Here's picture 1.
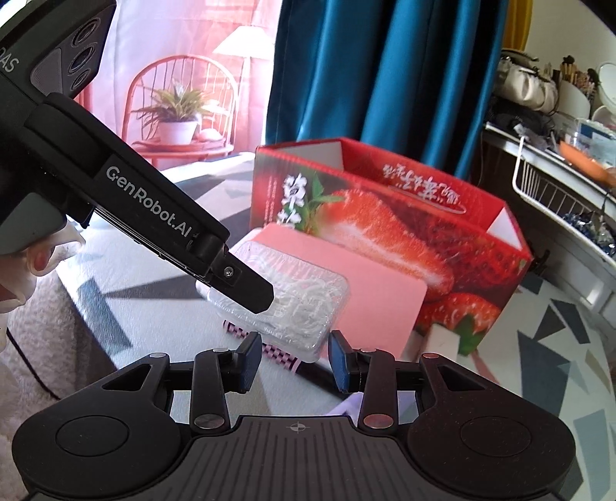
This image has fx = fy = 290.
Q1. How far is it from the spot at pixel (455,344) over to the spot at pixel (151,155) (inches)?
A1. 41.6 inches

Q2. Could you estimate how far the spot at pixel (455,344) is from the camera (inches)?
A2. 9.7 inches

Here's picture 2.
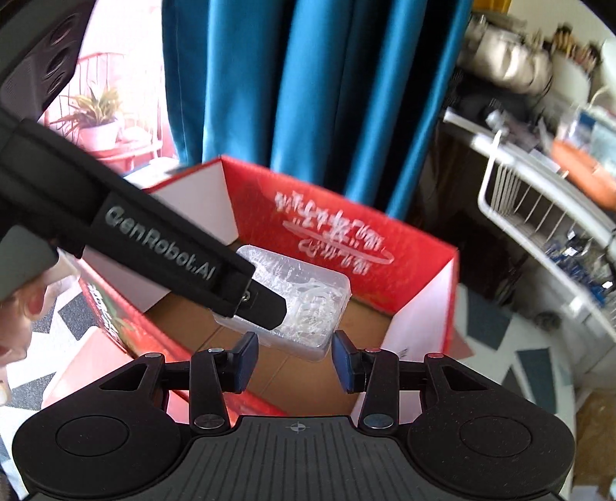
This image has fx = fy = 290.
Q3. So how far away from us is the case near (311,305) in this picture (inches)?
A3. 5.7 inches

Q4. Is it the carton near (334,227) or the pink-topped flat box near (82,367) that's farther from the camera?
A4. the carton

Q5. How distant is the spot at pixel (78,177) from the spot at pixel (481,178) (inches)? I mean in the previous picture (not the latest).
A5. 40.4 inches

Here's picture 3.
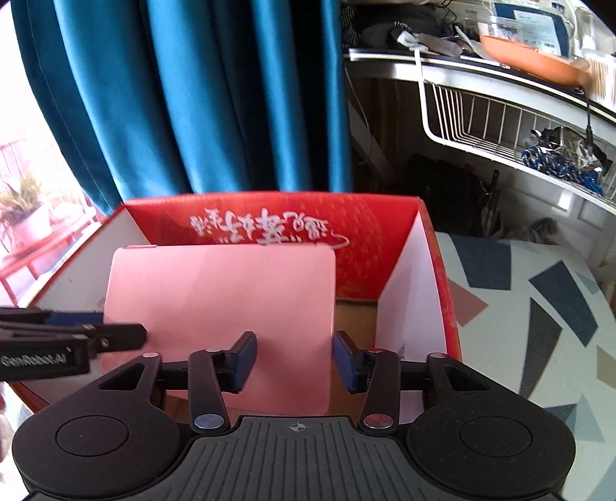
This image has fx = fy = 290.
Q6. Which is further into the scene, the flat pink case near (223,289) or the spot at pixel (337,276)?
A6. the spot at pixel (337,276)

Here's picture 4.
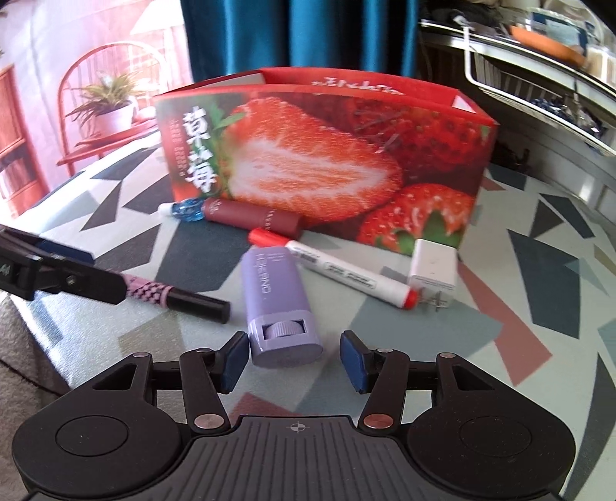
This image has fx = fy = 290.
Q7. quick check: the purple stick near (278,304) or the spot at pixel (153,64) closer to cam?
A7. the purple stick near (278,304)

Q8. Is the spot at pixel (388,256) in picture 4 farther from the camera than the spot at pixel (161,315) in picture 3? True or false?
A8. true

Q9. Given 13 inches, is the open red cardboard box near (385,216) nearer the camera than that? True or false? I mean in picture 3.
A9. true

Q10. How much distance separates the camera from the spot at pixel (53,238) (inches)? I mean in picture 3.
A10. 26.2 inches

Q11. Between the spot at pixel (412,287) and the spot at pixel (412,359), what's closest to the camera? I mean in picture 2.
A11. the spot at pixel (412,359)

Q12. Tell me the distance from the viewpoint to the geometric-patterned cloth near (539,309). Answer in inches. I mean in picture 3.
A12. 10.0 inches

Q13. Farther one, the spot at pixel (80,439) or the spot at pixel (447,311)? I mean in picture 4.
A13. the spot at pixel (447,311)

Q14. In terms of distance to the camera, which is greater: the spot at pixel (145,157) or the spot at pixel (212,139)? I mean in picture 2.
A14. the spot at pixel (145,157)

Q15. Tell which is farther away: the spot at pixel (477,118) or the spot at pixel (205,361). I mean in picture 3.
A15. the spot at pixel (477,118)

